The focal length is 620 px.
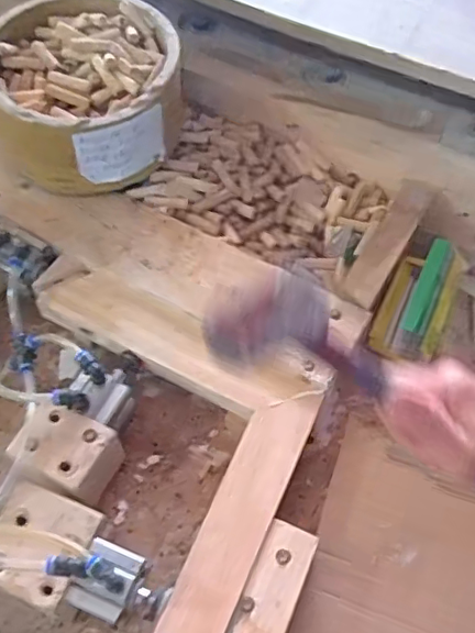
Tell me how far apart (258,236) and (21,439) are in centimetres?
34.8

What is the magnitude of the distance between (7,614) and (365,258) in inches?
19.30

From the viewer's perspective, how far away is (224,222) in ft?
2.319

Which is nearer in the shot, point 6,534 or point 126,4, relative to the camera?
point 6,534

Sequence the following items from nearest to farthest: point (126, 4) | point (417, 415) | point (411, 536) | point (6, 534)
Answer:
point (417, 415), point (6, 534), point (411, 536), point (126, 4)

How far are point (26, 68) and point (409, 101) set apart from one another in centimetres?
44.0

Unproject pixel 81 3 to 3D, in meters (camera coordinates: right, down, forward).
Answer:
(-0.179, -0.359, 0.715)

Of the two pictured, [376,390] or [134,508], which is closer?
[376,390]

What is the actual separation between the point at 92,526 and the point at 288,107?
512 mm

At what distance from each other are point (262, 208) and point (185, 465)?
302 millimetres

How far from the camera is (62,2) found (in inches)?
27.97

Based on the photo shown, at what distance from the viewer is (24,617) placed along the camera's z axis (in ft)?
1.728

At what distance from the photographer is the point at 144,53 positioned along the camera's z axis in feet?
2.222

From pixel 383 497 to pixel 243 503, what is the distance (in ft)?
0.439

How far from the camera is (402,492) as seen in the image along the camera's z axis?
57.7 centimetres

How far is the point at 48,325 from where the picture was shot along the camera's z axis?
0.681 meters

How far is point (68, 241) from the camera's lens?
683 mm

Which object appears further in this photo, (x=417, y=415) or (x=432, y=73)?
(x=432, y=73)

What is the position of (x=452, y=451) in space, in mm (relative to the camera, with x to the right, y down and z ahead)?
(140, 88, 408)

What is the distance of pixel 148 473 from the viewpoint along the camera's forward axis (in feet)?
1.958

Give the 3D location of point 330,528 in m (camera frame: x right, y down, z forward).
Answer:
(0.084, 0.191, 0.561)

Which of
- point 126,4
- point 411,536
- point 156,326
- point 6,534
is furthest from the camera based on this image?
point 126,4

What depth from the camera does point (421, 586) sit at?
1.771ft
